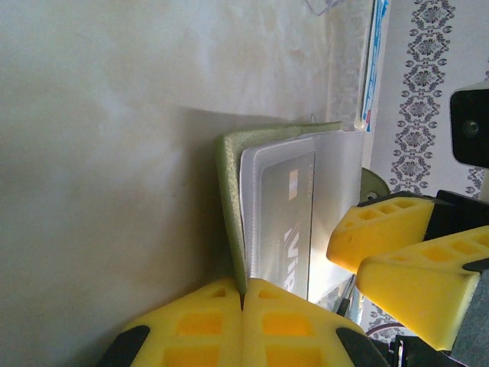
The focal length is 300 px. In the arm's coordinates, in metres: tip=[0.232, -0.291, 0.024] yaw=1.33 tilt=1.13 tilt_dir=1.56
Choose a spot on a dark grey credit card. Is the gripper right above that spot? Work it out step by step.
Dark grey credit card: pixel (287, 214)
Spot straight below the gripper: (210, 286)
Gap right in the picture ≈ 0.030 m
Gap up in the picture ≈ 0.019 m
Picture right, in the arm's axes = (cos(yaw), sin(yaw)) = (cos(1.33), sin(1.33)) = (0.238, 0.971)
Picture up, in the arm's axes = (-sin(yaw), cos(yaw)) = (-0.971, 0.238)
Move = gap right · picture right + gap up · picture up = 0.030 · (0.238, 0.971) + 0.019 · (-0.971, 0.238) = (-0.011, 0.034) m
Target = tip + move = (0.232, -0.291) + (-0.011, 0.034) = (0.221, -0.257) m
Distance to move = √((-0.011)² + 0.034²) = 0.036 m
Lined up (within 0.02 m)? 0.036 ≥ 0.02, so no
